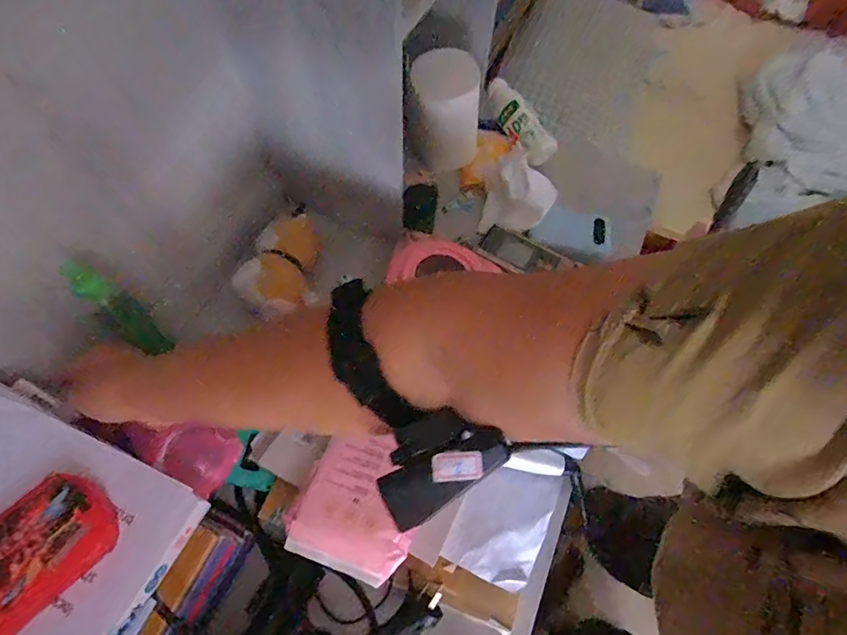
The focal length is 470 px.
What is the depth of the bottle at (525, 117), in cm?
71.6
